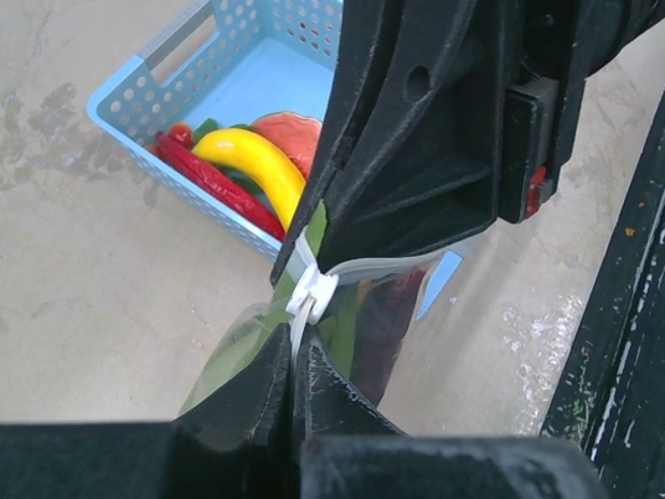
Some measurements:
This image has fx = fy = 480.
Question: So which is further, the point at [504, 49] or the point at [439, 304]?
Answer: the point at [439, 304]

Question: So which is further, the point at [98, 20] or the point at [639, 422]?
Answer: the point at [98, 20]

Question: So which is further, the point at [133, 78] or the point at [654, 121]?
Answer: the point at [654, 121]

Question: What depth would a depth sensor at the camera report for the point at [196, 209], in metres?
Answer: approx. 0.420 m

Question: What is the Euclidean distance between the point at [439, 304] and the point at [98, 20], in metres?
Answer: approx. 0.456 m

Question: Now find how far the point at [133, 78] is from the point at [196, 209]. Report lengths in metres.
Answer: approx. 0.115 m

